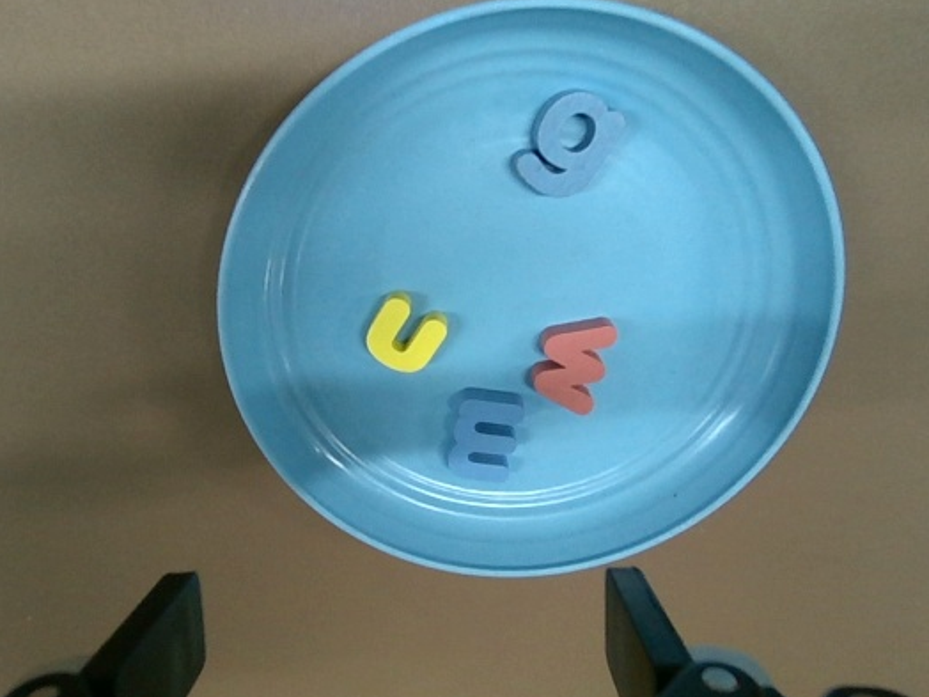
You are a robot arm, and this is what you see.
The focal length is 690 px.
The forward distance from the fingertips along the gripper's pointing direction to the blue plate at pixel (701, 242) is 2.9 inches.
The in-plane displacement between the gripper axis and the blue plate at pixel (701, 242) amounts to 3.7 inches right and 3.2 inches up.
